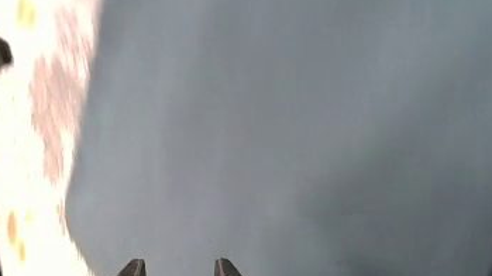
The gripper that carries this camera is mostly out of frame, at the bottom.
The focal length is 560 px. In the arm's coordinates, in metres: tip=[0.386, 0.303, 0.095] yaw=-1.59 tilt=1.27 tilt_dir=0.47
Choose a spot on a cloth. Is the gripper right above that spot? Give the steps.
Cloth: pixel (382, 116)
Spot straight below the gripper: (364, 270)
Gap right in the picture ~ 0.011 m
Gap up in the picture ~ 0.051 m
Picture right, in the arm's axes = (cos(yaw), sin(yaw)) = (cos(-1.59), sin(-1.59)) = (-0.019, -1.000)
Picture up, in the arm's axes = (-sin(yaw), cos(yaw)) = (1.000, -0.019)
Move = gap right * picture right + gap up * picture up = 0.011 * (-0.019, -1.000) + 0.051 * (1.000, -0.019) = (0.051, -0.012) m
Goal = tip + move = (0.386, 0.303) + (0.051, -0.012) = (0.437, 0.291) m
Distance to move = sqrt(0.051**2 + (-0.012)**2) = 0.052 m
Lined up (within 0.02 m)? 0.052 >= 0.02, so no
